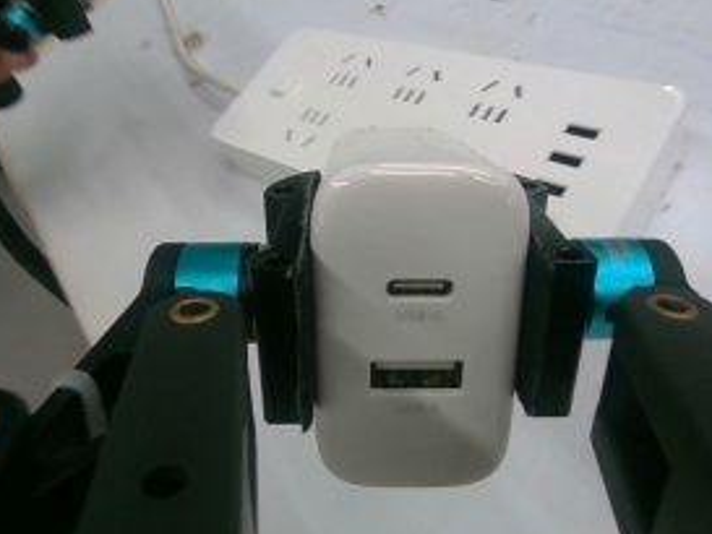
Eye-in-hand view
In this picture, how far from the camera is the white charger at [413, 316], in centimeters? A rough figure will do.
The camera is 9 cm from the white charger at [413, 316].
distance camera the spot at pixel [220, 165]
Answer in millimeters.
Around 339 mm.
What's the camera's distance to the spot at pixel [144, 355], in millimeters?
Looks like 68 mm.
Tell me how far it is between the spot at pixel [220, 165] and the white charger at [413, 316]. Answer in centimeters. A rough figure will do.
About 27 cm apart.
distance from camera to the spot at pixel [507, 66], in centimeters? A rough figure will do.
The depth is 25 cm.
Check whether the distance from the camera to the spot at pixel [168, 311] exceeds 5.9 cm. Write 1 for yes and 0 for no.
1
